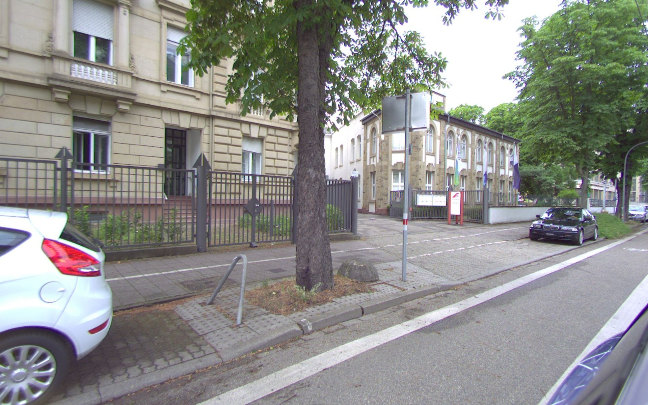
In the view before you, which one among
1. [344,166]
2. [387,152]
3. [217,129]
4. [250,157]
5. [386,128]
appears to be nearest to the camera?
[386,128]

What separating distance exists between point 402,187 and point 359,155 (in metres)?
7.52

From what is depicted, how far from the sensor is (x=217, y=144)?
568 inches

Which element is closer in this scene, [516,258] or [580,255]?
[516,258]

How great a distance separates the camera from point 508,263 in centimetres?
846

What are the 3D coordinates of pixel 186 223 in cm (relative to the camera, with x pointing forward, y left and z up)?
(804, 319, -58)

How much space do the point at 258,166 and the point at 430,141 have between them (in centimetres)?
1540

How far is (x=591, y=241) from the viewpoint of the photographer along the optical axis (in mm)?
13717

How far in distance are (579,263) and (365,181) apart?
2071 centimetres

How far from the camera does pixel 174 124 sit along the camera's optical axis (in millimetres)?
13450

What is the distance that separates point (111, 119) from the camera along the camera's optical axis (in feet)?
39.6

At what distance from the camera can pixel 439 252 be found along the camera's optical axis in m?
9.51

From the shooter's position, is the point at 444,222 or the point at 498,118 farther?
the point at 498,118

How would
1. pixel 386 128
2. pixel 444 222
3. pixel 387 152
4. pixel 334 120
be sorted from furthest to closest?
pixel 387 152, pixel 444 222, pixel 386 128, pixel 334 120

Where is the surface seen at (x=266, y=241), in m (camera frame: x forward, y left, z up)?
(9.49, 1.51, -1.16)

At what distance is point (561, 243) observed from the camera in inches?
497

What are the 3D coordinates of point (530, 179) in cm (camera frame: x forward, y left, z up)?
(5031, -3165, 275)

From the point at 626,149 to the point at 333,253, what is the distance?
27573 millimetres

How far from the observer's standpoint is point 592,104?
15.8 meters

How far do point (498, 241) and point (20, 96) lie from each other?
16731mm

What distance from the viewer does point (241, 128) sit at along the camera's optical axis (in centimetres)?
1514

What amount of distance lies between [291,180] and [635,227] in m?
20.4

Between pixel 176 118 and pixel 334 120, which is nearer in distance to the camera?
pixel 334 120
